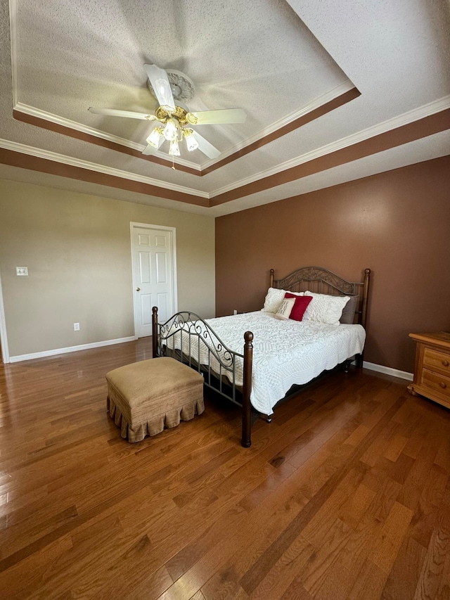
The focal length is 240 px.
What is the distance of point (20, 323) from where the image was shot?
345cm

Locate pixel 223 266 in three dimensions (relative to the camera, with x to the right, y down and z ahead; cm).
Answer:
(-4, -74, 539)

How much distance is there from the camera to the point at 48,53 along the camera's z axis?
5.68 feet

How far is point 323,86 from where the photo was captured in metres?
2.04

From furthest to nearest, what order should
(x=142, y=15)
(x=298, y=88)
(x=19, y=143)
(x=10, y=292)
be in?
(x=10, y=292)
(x=19, y=143)
(x=298, y=88)
(x=142, y=15)

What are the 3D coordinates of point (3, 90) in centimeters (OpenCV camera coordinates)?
(-177, -168, 192)

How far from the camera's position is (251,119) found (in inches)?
97.4

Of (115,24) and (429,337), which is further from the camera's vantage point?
(429,337)

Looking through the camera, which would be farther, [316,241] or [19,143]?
[316,241]

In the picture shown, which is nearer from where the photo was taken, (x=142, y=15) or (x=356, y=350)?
(x=142, y=15)

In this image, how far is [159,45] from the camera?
66.5 inches

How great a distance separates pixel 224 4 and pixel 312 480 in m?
2.97

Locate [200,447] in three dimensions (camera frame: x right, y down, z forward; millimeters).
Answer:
(-189, 1113, 1819)

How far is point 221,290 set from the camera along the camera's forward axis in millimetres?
5500

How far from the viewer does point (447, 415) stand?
86.7 inches

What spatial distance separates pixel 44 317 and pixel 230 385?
10.5 feet

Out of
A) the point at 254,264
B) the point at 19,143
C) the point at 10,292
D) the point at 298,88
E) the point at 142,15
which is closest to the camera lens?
the point at 142,15

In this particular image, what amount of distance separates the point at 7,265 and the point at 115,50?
3.02 metres

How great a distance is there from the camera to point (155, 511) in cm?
134

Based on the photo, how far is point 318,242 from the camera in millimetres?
3680

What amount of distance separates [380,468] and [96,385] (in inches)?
110

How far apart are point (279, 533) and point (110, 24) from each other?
10.3ft

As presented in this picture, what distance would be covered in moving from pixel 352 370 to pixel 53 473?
10.7 ft
